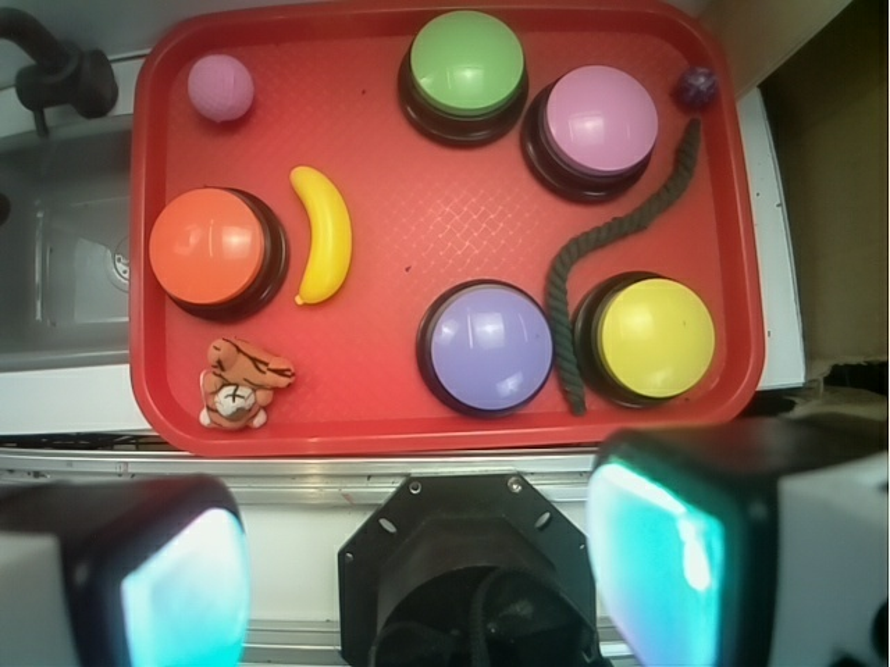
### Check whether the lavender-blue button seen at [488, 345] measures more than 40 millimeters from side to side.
yes

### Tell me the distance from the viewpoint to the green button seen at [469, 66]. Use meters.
0.279 meters

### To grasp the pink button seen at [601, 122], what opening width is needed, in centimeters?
7.1 centimeters

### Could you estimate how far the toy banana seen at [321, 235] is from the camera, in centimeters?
28.4 centimeters

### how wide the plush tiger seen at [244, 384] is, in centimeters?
4.6 centimeters

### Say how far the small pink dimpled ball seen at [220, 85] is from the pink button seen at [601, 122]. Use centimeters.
24.1 centimeters

